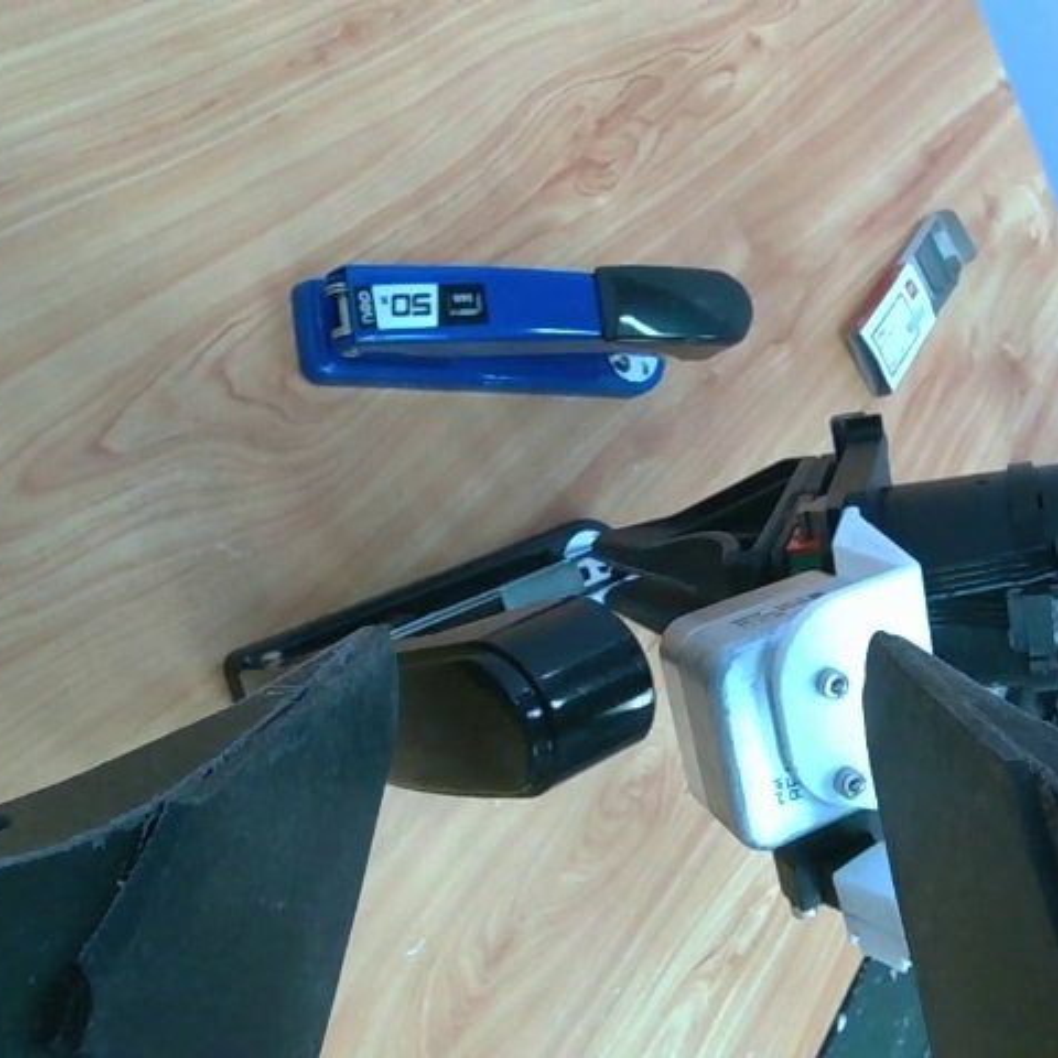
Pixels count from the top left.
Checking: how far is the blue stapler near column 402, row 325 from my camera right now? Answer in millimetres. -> Approximately 280 mm
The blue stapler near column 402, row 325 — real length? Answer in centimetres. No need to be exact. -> Approximately 15 cm
